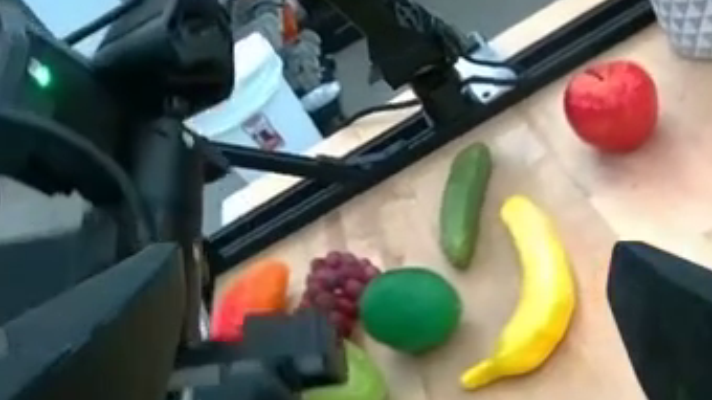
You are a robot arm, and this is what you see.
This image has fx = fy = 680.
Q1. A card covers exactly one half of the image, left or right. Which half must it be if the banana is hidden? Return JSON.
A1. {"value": "right"}

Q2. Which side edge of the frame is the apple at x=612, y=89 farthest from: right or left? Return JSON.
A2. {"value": "left"}

